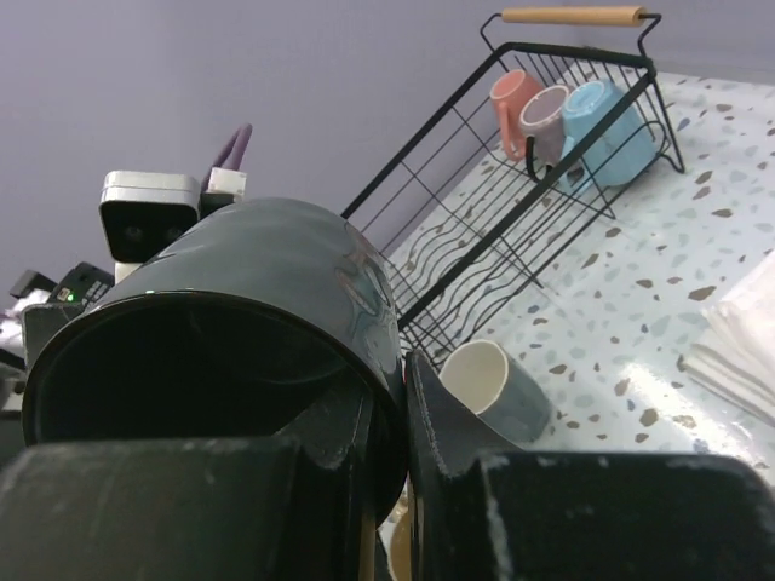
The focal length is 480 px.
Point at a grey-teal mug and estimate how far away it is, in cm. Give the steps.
Position in the image: (264, 308)
Endpoints: (92, 306), (401, 371)
Size in the image = √((401 - 92)² + (371 - 306)²) = 316 px
Real size ≈ 6.8 cm
Distance = focal length × real size / size in the image = 480 × 6.8 / 316 = 10.3 cm
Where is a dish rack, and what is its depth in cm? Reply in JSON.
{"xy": [453, 275], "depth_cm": 51.4}
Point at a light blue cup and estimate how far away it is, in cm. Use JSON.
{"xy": [596, 97], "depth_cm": 52.5}
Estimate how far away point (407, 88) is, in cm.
78.6
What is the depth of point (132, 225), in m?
0.224
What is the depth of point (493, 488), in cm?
3.2
